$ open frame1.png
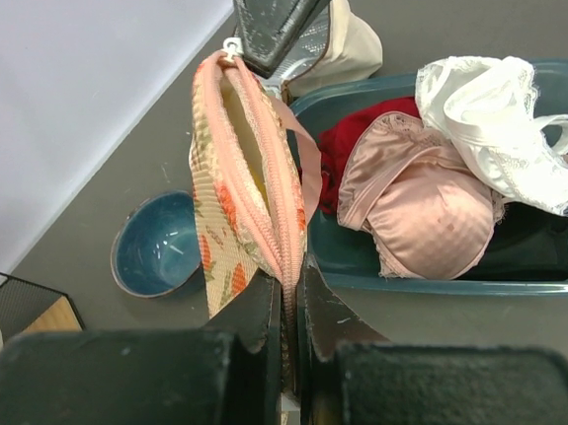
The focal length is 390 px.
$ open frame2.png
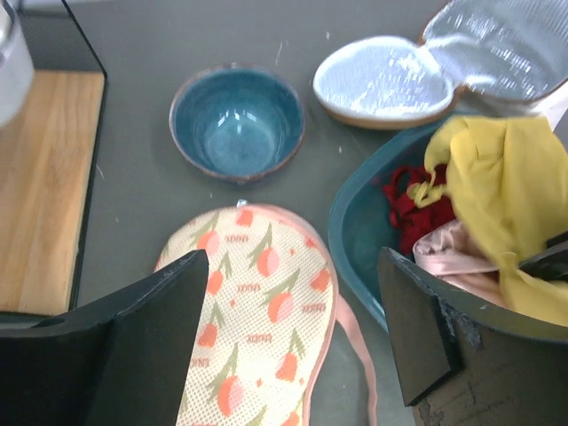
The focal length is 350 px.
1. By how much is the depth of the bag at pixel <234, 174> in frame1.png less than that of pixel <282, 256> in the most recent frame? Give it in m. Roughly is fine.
0.23 m
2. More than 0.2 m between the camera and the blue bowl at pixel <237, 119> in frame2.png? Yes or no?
yes
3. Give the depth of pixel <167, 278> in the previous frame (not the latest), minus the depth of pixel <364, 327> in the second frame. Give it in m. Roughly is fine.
0.14 m
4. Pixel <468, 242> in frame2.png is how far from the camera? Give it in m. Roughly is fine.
0.31 m
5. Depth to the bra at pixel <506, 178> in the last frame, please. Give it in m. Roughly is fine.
0.32 m
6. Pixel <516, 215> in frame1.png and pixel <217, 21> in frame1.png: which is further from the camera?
pixel <217, 21> in frame1.png
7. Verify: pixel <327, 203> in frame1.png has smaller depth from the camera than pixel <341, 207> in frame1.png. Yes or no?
no
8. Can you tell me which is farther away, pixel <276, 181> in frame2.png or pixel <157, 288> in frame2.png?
pixel <276, 181> in frame2.png
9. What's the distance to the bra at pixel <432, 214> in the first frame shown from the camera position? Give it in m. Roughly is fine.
0.32 m
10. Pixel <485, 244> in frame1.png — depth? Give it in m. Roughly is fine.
0.34 m
